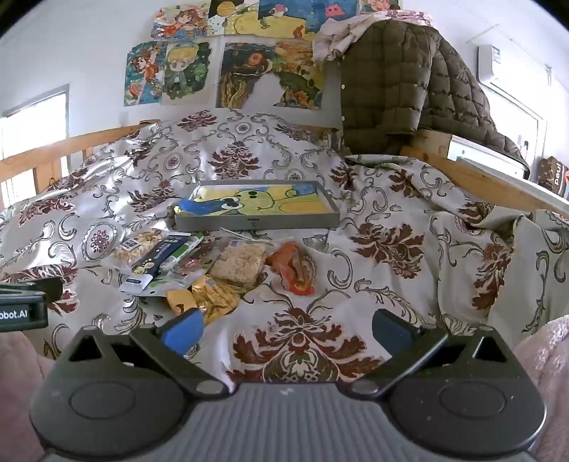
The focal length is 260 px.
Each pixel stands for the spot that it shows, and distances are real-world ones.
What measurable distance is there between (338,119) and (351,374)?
128.9cm

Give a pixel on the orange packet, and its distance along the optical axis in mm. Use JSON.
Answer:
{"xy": [293, 267], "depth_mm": 406}

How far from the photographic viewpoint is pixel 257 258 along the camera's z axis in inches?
16.35

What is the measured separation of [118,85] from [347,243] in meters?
1.51

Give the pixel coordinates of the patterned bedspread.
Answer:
(391, 248)

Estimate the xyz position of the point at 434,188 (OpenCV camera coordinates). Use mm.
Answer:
(339, -135, 533)

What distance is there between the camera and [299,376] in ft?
0.79

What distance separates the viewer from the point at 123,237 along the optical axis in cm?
41.4

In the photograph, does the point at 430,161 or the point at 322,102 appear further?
the point at 322,102

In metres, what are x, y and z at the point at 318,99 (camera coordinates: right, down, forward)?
(0.152, -0.747, 1.184)

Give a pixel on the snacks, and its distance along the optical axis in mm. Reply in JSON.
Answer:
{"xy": [221, 267], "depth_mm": 400}

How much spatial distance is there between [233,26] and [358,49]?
66.9cm

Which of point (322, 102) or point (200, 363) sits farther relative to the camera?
point (322, 102)

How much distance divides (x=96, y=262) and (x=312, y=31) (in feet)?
4.46

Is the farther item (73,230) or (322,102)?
(322,102)

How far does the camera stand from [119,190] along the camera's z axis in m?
0.59

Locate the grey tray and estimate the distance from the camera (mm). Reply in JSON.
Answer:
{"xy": [256, 224], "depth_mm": 541}

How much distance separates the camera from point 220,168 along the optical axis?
777 millimetres

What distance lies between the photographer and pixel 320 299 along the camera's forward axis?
14.66 inches

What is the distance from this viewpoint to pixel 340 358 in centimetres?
25.7

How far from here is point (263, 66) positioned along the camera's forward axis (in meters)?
1.09
